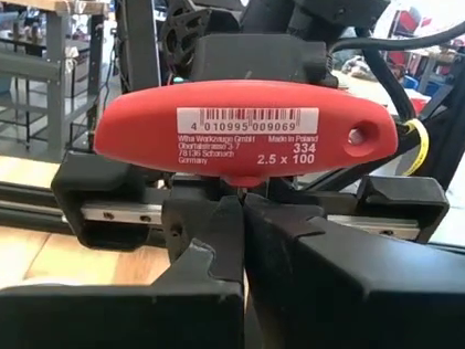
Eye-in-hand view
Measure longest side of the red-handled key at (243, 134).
7.6 cm
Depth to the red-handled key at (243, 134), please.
8.6 cm
